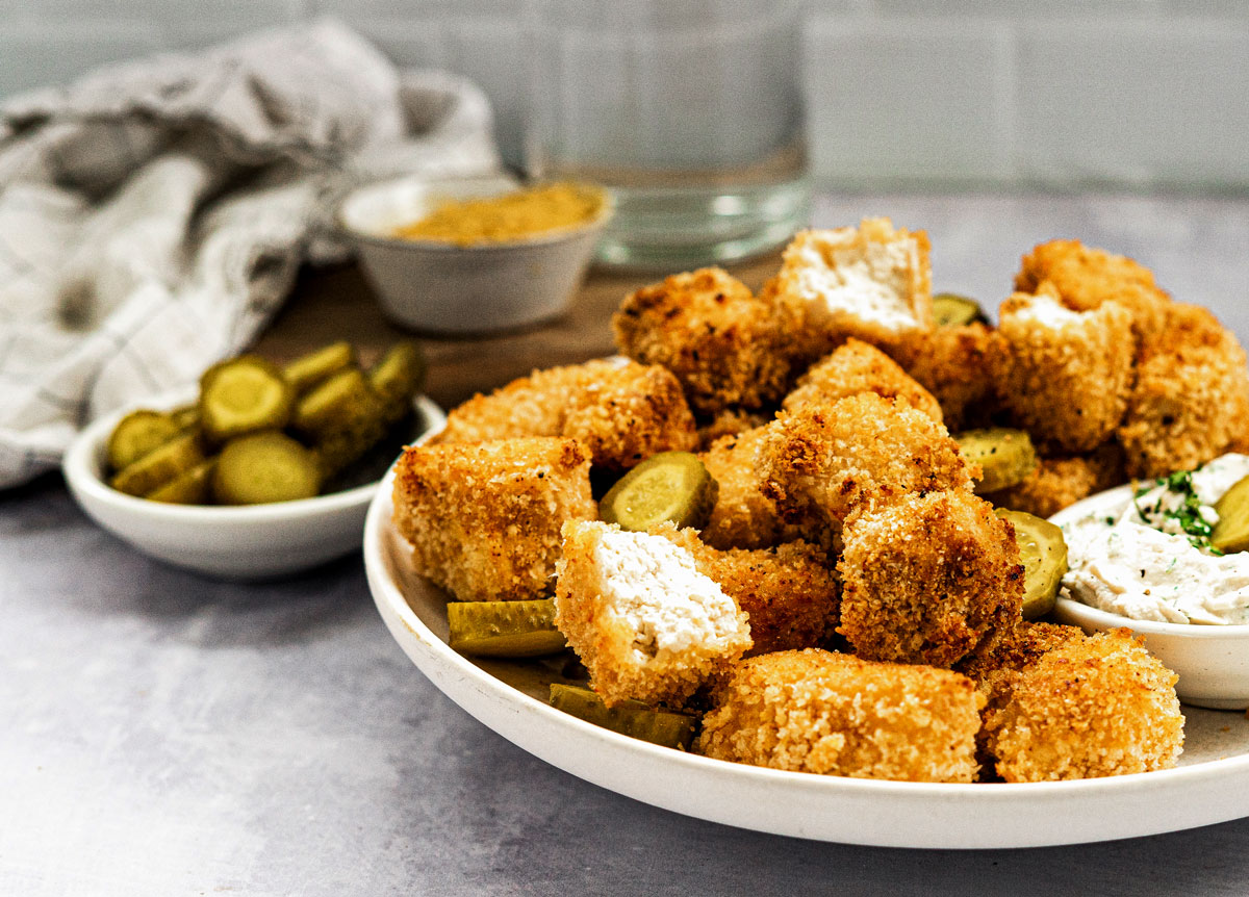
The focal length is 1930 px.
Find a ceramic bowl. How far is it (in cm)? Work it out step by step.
Location: (224, 527)
Edge pixels: (74, 496), (362, 527)
Size in the image = √((362 - 74)² + (527 - 496)²) = 290 px
True size ≈ 7.5 cm
Depth = focal length · true size / size in the image = 1930 · 7.5 / 290 = 49.9 cm
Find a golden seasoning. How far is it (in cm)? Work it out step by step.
Location: (507, 216)
Edge pixels: (394, 234), (602, 199)
Size in the image = √((602 - 394)² + (234 - 199)²) = 211 px
True size ≈ 6.9 cm
Depth = focal length · true size / size in the image = 1930 · 6.9 / 211 = 63.1 cm
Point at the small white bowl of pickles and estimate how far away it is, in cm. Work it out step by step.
Location: (254, 462)
Edge pixels: (85, 508), (441, 410)
Size in the image = √((441 - 85)² + (508 - 410)²) = 369 px
True size ≈ 9.9 cm
Depth = focal length · true size / size in the image = 1930 · 9.9 / 369 = 51.8 cm
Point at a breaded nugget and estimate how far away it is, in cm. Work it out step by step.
Location: (844, 718)
Edge pixels: (707, 714), (976, 726)
Size in the image = √((976 - 707)² + (726 - 714)²) = 269 px
True size ≈ 5.3 cm
Depth = focal length · true size / size in the image = 1930 · 5.3 / 269 = 38.0 cm
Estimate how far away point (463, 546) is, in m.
0.437
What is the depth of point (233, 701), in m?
0.474
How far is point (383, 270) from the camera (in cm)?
61.1
